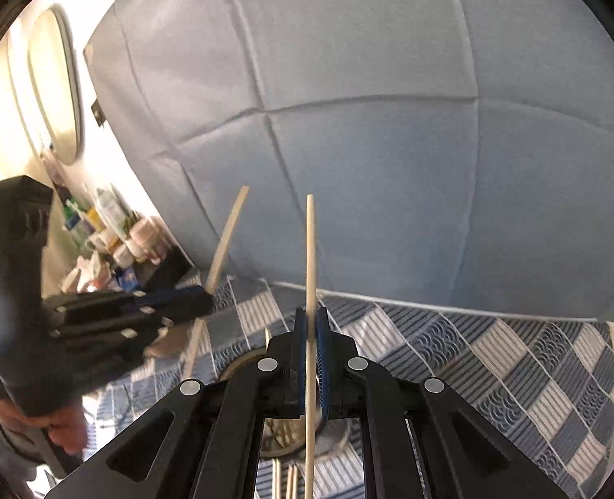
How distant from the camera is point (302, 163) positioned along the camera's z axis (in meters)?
0.26

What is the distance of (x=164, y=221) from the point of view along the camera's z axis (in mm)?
506

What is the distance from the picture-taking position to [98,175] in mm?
489

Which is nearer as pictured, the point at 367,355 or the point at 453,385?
the point at 453,385

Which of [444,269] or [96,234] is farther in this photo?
[96,234]

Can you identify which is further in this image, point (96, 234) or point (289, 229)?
point (96, 234)

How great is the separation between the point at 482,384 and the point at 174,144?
0.56 m

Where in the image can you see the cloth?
[509,369]

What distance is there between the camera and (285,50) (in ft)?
0.57

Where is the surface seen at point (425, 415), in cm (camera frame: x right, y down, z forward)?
(3.6, 4.9, 5.6)

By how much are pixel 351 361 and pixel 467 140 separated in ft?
0.67

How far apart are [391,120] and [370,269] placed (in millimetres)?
212

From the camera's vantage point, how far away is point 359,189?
0.26 m

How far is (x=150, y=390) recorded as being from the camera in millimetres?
349

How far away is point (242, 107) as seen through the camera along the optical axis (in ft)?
0.77

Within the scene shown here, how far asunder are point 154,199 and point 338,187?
1.347 feet

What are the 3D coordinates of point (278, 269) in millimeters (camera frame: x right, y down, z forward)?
(-51, 36, 442)

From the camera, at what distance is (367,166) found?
9.18 inches
